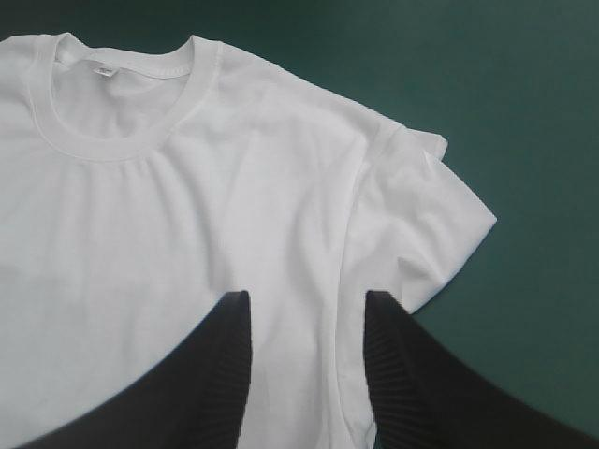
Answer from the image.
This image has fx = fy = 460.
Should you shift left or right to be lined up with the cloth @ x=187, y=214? Left, no doubt.
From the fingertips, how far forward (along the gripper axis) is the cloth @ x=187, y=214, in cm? About 21.7 cm.
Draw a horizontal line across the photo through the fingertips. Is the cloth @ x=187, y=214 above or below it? In the photo, the cloth @ x=187, y=214 is above the fingertips.
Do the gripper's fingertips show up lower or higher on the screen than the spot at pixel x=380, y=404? In the shot, the gripper's fingertips appear higher than the spot at pixel x=380, y=404.
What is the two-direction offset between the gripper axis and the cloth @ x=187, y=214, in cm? Move 8.5 cm to the left and 5.7 cm down.
